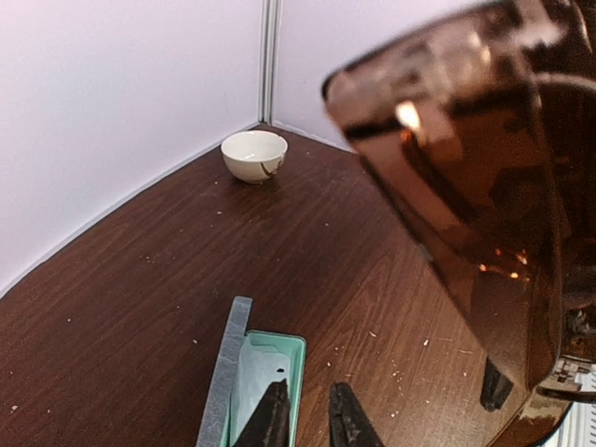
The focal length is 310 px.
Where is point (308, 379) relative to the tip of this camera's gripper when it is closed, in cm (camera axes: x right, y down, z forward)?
(0.2, 10.2, 21.4)

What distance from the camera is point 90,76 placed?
356 mm

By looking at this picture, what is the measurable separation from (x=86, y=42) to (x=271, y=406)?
0.512 metres

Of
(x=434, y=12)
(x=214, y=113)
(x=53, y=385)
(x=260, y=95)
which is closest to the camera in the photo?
(x=53, y=385)

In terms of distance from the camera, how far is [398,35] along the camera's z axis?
20.95 inches

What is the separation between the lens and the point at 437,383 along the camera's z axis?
0.309 metres

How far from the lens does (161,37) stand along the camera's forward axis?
431 mm

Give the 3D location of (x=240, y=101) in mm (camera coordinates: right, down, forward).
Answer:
(-157, -315, 700)

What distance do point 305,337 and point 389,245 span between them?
8.09 inches

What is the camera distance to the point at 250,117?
0.756m

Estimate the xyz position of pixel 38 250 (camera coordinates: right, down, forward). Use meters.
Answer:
(-0.428, 0.029, 0.375)

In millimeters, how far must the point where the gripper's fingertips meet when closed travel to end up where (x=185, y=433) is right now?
242

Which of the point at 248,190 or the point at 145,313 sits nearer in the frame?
the point at 145,313

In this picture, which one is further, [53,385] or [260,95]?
[260,95]

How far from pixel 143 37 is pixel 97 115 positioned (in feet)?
0.495

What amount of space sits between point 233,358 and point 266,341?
9.3 cm

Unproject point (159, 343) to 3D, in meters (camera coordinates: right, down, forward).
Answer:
(-0.167, 0.126, 0.316)

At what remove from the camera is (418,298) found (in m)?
0.398

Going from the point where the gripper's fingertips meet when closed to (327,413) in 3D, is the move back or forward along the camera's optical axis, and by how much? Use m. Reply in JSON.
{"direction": "forward", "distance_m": 0.188}

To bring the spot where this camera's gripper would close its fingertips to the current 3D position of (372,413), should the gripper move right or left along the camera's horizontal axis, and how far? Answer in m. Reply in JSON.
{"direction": "right", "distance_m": 0.067}

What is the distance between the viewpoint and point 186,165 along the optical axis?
0.584 meters

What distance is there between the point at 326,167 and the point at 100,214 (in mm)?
437

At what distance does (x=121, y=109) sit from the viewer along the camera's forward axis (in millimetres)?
434

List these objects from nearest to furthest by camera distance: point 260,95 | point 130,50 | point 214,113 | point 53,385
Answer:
1. point 53,385
2. point 130,50
3. point 214,113
4. point 260,95

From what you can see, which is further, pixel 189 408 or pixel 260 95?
pixel 260 95

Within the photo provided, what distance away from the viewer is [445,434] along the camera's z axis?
26.3 cm

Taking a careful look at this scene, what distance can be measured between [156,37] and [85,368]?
1.674 feet
